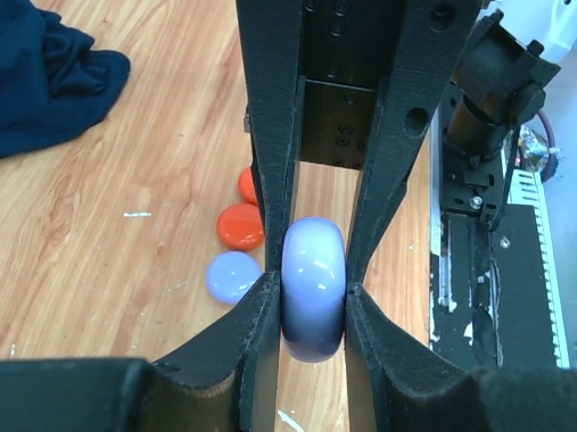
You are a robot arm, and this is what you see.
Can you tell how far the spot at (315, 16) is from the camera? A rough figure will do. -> 6 inches or so.
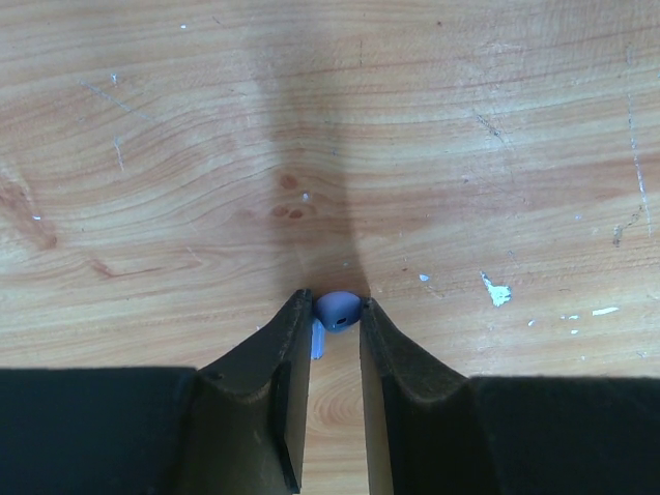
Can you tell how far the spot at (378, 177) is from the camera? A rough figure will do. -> 5 inches or so.
